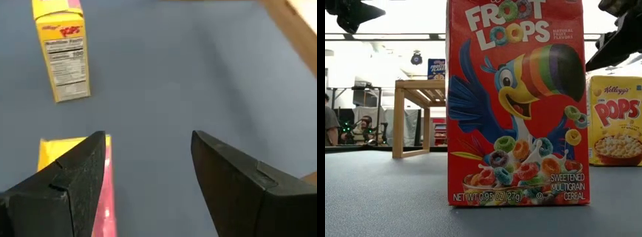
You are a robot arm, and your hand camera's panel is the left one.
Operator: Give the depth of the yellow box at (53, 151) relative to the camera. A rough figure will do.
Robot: 0.14 metres
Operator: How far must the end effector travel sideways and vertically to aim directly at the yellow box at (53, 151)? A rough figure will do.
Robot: left by 0.06 metres / down by 0.02 metres
